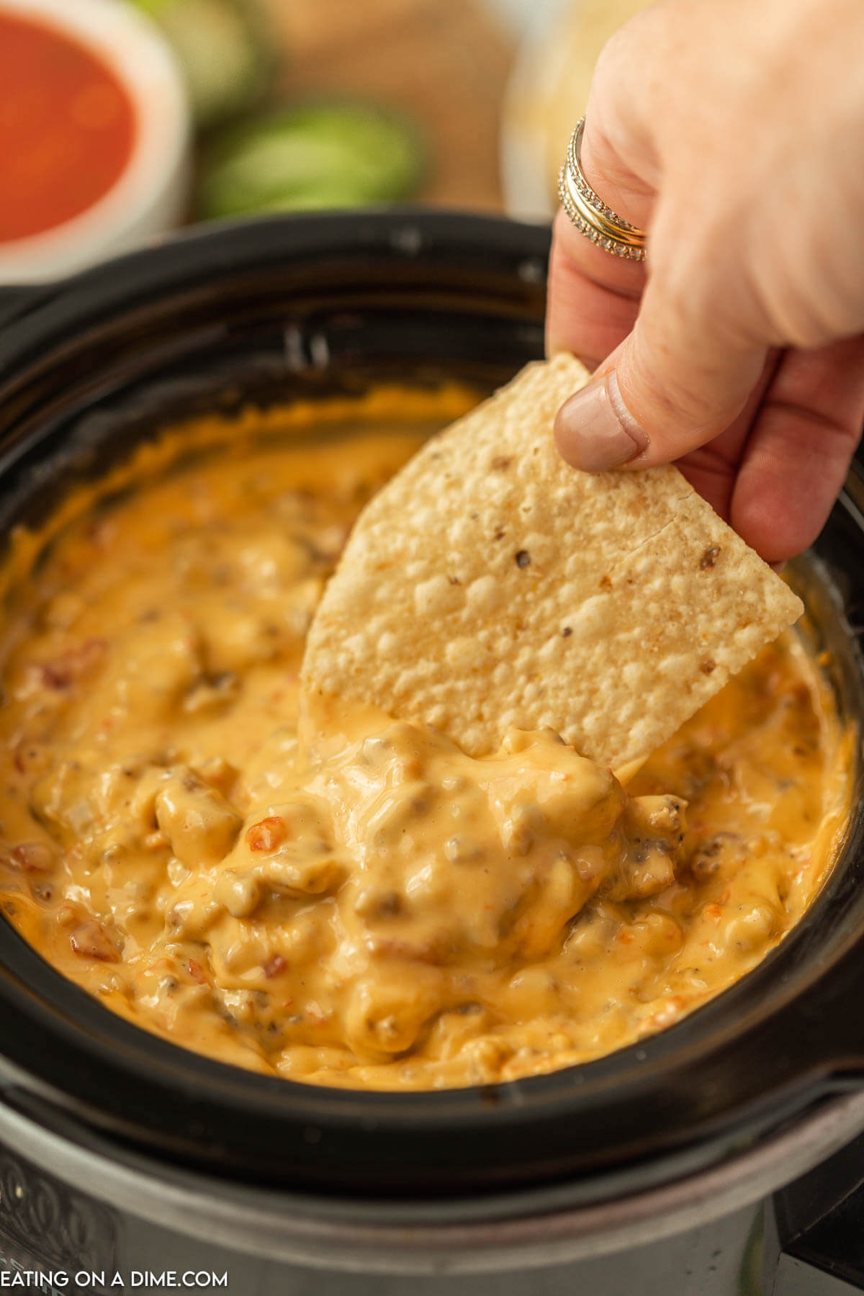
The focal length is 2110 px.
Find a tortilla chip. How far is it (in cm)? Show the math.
Position in the image: (541, 589)
Edges: (335, 577), (801, 608)
Size in pixels = √((801 - 335)² + (608 - 577)²) = 467 px
Actual size ≈ 6.7 cm
Depth = focal length × actual size / size in pixels = 2110 × 6.7 / 467 = 30.3 cm
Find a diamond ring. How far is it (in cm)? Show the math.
Position in the image: (595, 207)
Edges: (570, 136), (630, 259)
Size in pixels = √((630 - 570)² + (259 - 136)²) = 137 px
Actual size ≈ 2.0 cm
Depth = focal length × actual size / size in pixels = 2110 × 2.0 / 137 = 30.8 cm
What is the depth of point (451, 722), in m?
0.303
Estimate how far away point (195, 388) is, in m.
0.347
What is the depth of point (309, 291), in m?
0.348
